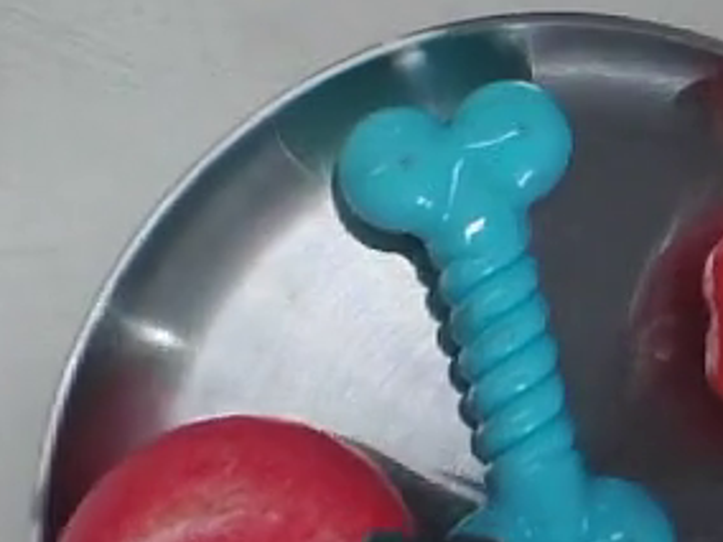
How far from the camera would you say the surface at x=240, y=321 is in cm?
31.6
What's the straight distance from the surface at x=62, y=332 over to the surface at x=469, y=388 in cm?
10.2
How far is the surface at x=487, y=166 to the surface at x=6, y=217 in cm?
11.9
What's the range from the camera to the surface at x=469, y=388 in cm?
30.8
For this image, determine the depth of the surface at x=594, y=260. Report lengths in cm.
32.4
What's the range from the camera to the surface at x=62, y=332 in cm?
31.3
